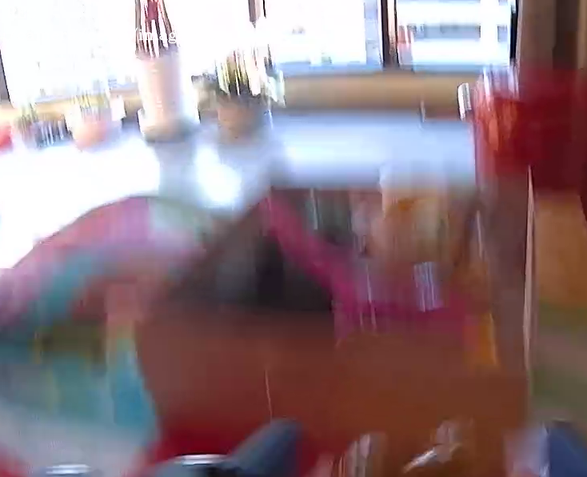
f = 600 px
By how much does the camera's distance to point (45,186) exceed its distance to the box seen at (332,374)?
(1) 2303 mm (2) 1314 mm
(1) 2303 mm

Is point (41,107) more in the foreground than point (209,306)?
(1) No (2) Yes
(1) No

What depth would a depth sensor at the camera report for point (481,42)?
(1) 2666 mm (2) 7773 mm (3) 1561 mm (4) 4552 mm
(1) 2666 mm

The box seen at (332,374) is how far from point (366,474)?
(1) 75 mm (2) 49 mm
(2) 49 mm

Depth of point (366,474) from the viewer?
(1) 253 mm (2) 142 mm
(1) 253 mm

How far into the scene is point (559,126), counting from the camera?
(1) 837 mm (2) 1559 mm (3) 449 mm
(1) 837 mm

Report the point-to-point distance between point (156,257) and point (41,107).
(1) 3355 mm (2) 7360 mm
(1) 3355 mm

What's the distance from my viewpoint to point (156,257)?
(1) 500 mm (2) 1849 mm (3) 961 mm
(1) 500 mm

